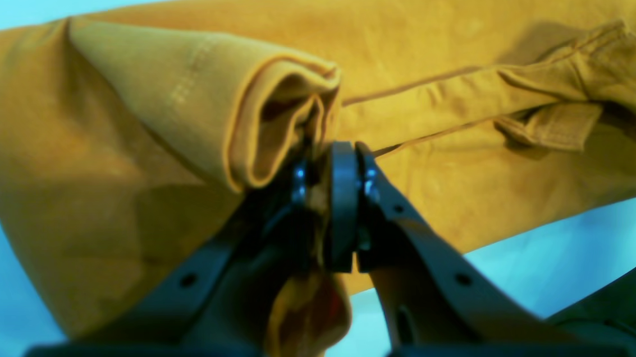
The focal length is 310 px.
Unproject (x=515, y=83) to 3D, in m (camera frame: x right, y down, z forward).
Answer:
(0.109, -0.053, 0.164)

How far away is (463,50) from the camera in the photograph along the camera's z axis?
0.556 ft

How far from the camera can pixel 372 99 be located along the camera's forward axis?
0.513ft

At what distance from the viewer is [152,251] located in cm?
13.9

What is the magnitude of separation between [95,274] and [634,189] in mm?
323

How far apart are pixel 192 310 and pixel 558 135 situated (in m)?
0.208

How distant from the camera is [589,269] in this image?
0.717 feet

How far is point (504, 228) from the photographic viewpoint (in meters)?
0.196

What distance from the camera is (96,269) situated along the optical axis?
0.449 ft

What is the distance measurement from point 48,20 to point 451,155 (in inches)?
7.95

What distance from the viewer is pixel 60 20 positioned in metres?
0.127

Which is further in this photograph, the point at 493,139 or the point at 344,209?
the point at 493,139

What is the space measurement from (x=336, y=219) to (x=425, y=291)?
0.035m

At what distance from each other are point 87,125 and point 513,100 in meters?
0.209

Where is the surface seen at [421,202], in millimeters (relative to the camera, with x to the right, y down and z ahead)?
(61, 14, 179)

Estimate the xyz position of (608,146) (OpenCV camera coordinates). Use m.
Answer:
(0.195, -0.021, 0.194)

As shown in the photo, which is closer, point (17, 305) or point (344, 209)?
point (344, 209)

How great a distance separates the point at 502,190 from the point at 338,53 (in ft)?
0.439

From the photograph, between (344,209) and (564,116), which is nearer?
(344,209)

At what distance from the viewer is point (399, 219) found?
81mm

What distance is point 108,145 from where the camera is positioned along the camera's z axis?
131 mm
